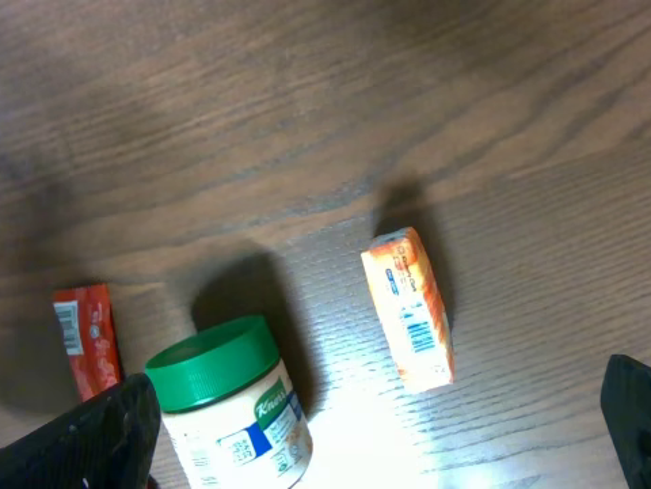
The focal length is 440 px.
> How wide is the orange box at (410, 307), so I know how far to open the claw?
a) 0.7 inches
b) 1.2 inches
b)
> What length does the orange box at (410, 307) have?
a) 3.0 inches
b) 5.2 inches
a)
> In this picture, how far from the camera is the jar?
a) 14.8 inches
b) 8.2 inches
b)
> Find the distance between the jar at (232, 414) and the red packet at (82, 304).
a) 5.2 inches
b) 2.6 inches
a)
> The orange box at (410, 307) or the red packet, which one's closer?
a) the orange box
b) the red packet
a)
